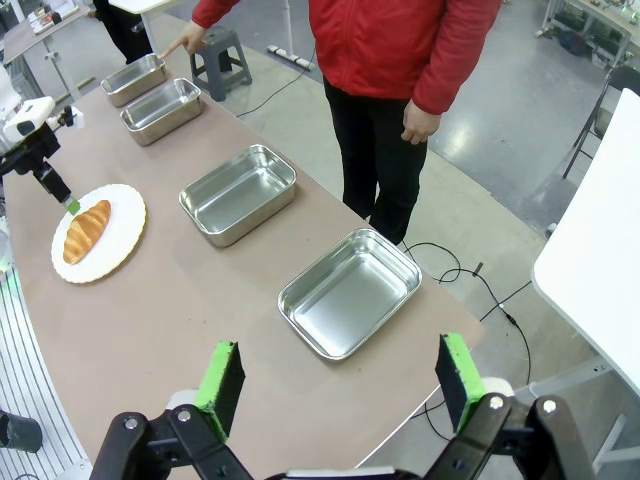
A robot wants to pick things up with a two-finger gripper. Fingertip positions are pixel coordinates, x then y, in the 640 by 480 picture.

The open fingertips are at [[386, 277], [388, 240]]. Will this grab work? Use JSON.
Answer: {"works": false, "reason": "off_balance"}

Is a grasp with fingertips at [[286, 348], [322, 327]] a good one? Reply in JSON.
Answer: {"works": true}

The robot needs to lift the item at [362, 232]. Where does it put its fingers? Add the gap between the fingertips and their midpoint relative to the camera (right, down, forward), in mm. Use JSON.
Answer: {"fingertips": [[372, 271], [401, 246]], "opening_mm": 65, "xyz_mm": [102, 17, 548]}

